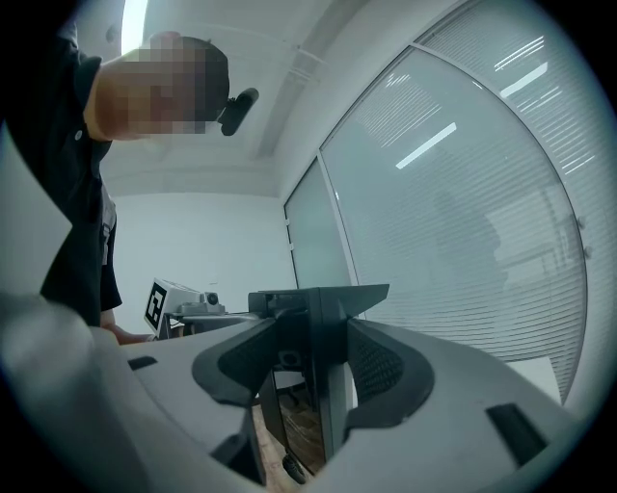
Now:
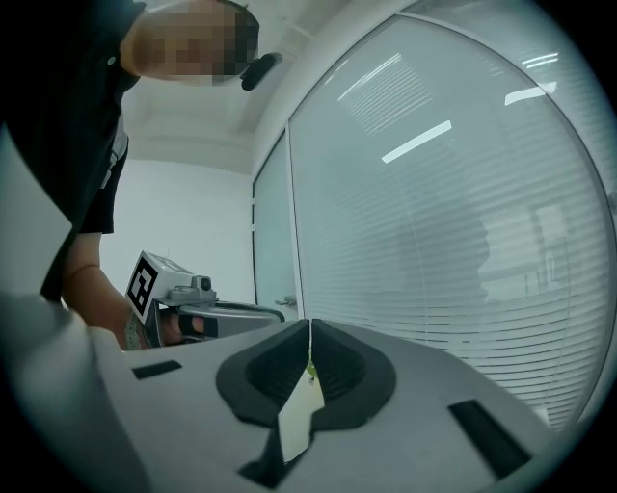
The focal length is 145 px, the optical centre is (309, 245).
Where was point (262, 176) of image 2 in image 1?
[294, 199]
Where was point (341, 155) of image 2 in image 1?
[385, 190]
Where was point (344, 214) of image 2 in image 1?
[395, 238]
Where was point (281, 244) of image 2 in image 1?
[330, 261]
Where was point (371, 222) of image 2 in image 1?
[418, 245]
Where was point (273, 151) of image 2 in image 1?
[304, 176]
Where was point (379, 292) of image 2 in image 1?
[428, 292]
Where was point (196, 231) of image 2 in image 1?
[239, 256]
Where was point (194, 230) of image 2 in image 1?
[237, 255]
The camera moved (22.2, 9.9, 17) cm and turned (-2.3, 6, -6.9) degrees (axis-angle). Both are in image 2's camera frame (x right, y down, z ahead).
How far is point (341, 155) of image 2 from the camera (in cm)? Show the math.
In image 1: (385, 190)
Lens distortion: too large to triangulate
Depth ≈ 53.0 cm
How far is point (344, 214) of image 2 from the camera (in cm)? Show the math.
In image 1: (395, 238)
Lens distortion: too large to triangulate
Depth ≈ 52.2 cm
